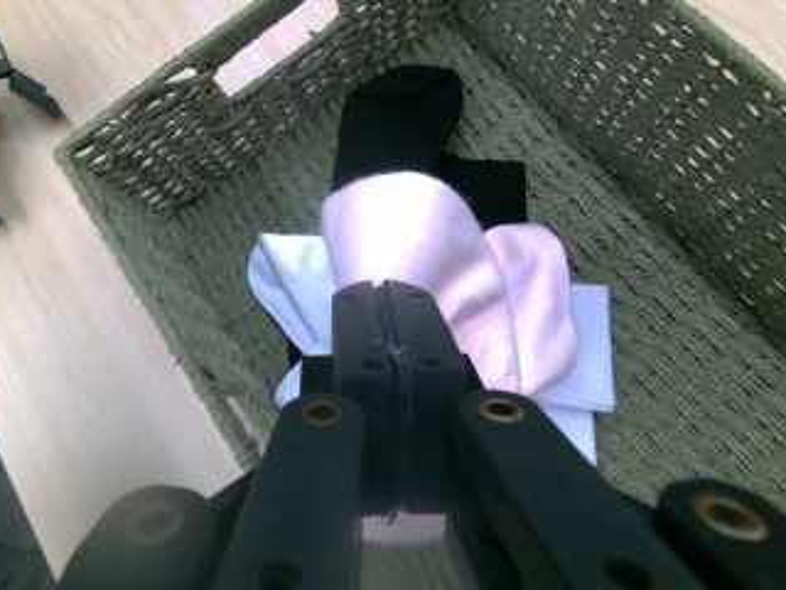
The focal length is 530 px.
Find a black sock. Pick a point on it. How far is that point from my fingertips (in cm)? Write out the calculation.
Where the fingertips would meet: at (372, 335), depth ≈ 11.2 cm
Black sock: at (401, 109), depth ≈ 33.9 cm
Forward = object depth − fingertip depth = 33.9 − 11.2 = 22.7 cm
Right of the fingertips ≈ 3.7 cm
Down from the fingertips ≈ -12.7 cm
Distance = √(forward² + right² + down²) = √(22.7² + 3.7² + (-12.7)²) = 26.3 cm
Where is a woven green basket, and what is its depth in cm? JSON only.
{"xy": [688, 158], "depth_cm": 26.4}
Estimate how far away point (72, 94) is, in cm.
41.8
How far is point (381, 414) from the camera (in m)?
0.082
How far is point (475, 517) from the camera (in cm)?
7.3
